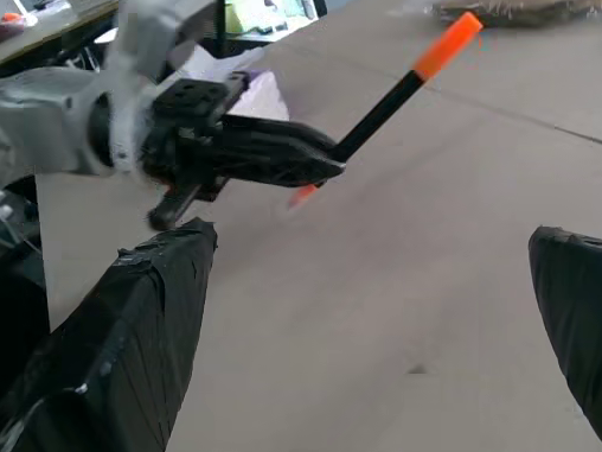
Depth ordering question: the point at (122, 286) in front of the point at (467, 360) relative to the camera?
Answer: Yes
In this picture, how far from the camera is the point at (442, 345)? Reply in plain English.
Answer: Approximately 0.228 m.
Am I right that the point at (340, 61) is closer to the camera than the point at (76, 139), or not?
Answer: No
What is the depth value of the point at (269, 134)? Reply in plain English.
Answer: Estimated at 0.256 m.
Does the point at (508, 26) fall at a range of less than 0.7 m from the camera?
Answer: Yes
Distance of the point at (467, 360) relative to the point at (76, 139)? Reply in plain English.
Answer: ~0.237 m
